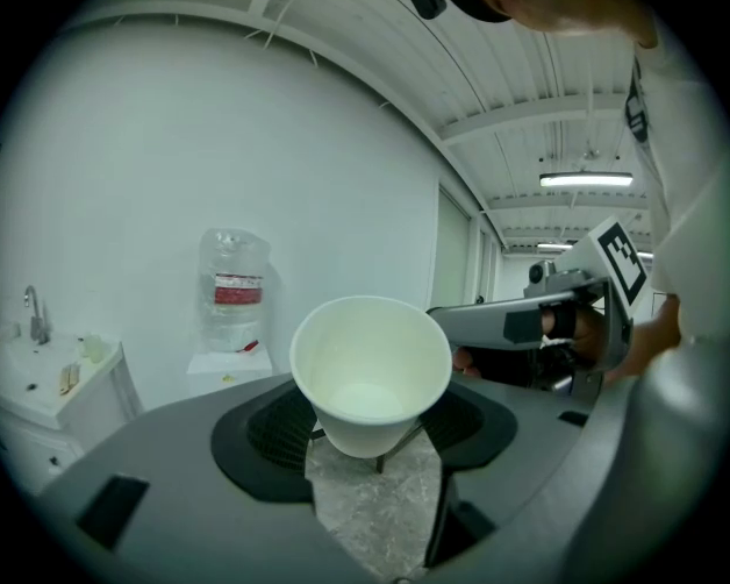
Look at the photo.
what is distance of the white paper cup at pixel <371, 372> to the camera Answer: The white paper cup at pixel <371, 372> is at a depth of 9.5 centimeters.
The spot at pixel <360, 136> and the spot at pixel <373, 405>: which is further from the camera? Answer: Of the spot at pixel <360, 136> and the spot at pixel <373, 405>, the one sitting further away is the spot at pixel <360, 136>.
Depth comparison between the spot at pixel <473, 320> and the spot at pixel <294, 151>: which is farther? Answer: When the spot at pixel <473, 320> and the spot at pixel <294, 151> are compared by camera distance, the farther is the spot at pixel <294, 151>.
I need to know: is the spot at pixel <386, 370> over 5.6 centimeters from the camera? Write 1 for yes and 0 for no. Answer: 1
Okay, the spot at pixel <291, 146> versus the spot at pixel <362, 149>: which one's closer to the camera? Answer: Comparing how far the spot at pixel <291, 146> and the spot at pixel <362, 149> are from the camera, the nearer is the spot at pixel <291, 146>.
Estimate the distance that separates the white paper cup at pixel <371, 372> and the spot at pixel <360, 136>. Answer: Straight-line distance, the white paper cup at pixel <371, 372> to the spot at pixel <360, 136>: 147.6 centimeters.
